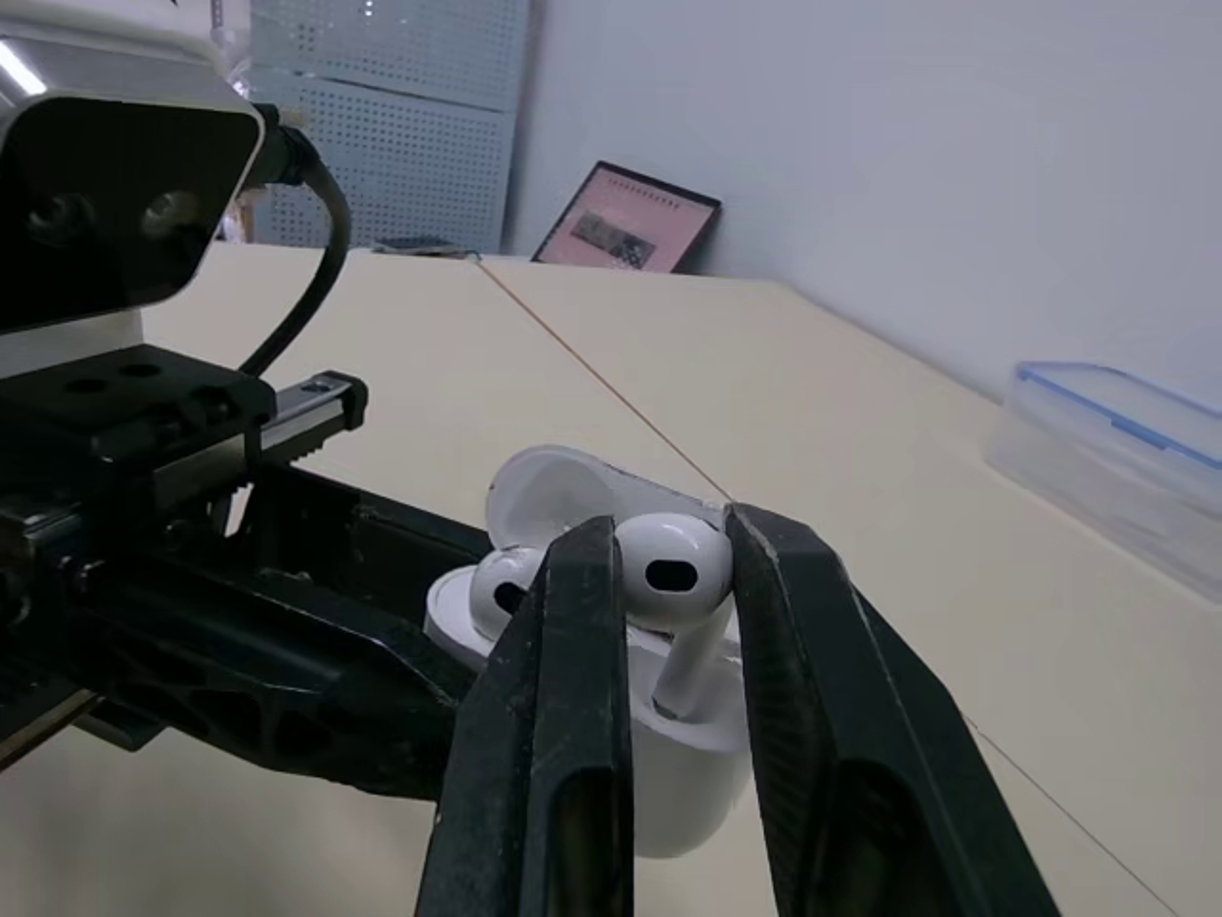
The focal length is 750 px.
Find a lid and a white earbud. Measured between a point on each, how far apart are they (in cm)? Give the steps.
Lid: at (548, 488), depth ≈ 11.3 cm
White earbud: at (676, 558), depth ≈ 9.3 cm
Offset in the image plane ≈ 1.9 cm
Depth offset = 11.3 - 9.3 = 2.0 cm
Straight-line distance = √(offset in the image plane² + depth offset²) = √(1.9² + 2.0²) = 2.8 cm
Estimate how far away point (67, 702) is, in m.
0.109
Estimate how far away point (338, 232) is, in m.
0.178
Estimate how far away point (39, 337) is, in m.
0.116
